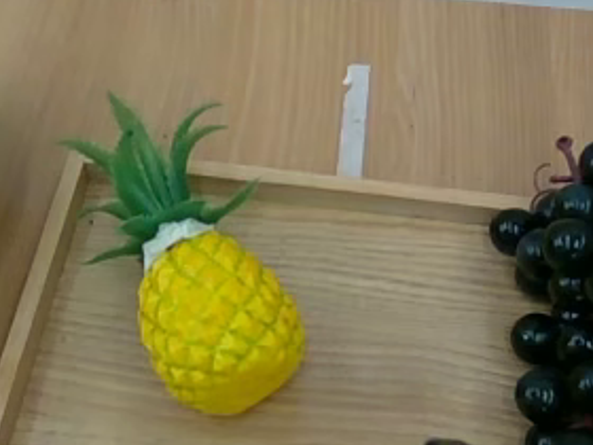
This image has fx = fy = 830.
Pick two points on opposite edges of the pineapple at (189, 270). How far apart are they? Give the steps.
True size ~ 12.3 cm
Edges: (137, 114), (237, 414)
Size in the image = sqrt((237 - 137)**2 + (414 - 114)**2) = 316 px
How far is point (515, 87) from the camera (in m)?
0.43
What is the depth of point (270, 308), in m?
0.30
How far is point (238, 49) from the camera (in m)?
0.45
